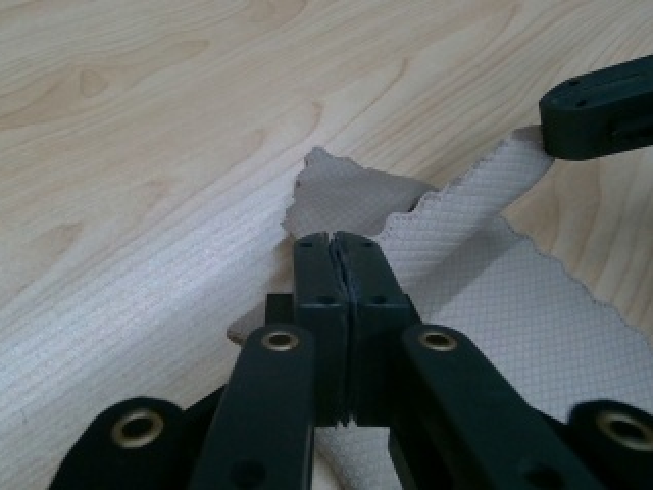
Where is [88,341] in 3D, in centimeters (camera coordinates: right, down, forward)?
(-7.4, 3.0, 13.1)

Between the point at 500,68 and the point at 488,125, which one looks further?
the point at 500,68

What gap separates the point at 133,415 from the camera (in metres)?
0.058

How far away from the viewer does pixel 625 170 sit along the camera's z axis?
0.789ft

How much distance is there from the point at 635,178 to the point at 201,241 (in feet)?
0.725

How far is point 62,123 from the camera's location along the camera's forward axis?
16.4cm

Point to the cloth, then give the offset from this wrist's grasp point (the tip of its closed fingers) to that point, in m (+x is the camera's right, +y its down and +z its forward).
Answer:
[507,307], offset (0.071, 0.017, 0.065)

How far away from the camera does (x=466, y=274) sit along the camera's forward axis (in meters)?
0.182

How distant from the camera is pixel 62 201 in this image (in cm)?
14.9

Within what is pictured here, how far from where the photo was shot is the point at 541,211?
8.29 inches

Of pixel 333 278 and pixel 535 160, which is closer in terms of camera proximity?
pixel 333 278

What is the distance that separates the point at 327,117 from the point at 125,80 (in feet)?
0.293

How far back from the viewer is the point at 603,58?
0.288 m

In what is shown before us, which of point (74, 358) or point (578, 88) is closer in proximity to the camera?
point (74, 358)

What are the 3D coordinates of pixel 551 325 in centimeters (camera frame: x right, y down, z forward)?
(8.8, 3.2, 18.1)

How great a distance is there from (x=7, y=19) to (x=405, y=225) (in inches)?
7.62

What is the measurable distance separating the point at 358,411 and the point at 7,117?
17.0 cm

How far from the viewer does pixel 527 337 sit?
175 mm
